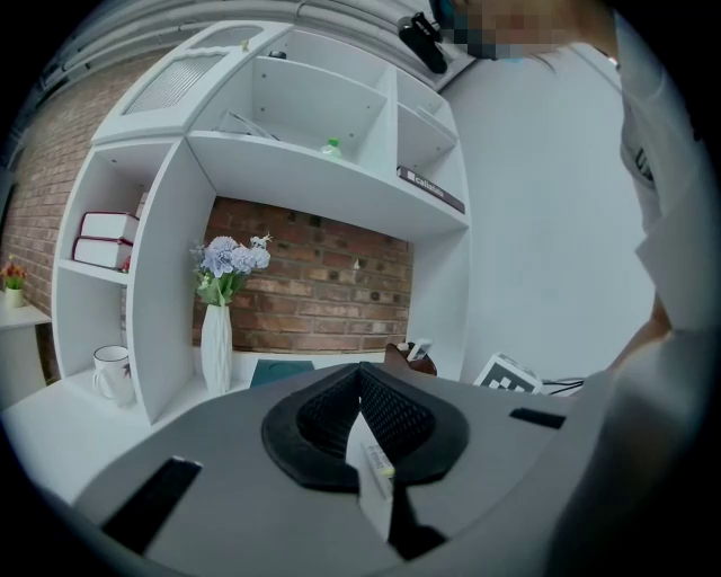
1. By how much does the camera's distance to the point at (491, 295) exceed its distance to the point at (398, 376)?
28.8 centimeters
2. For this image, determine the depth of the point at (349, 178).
31.0 centimeters
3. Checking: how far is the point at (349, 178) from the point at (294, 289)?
37.1 centimeters
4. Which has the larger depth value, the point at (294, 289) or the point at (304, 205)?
the point at (294, 289)
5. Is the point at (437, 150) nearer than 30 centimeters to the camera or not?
no
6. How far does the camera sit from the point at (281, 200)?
41.1 centimeters
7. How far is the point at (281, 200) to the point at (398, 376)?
48.6 centimeters
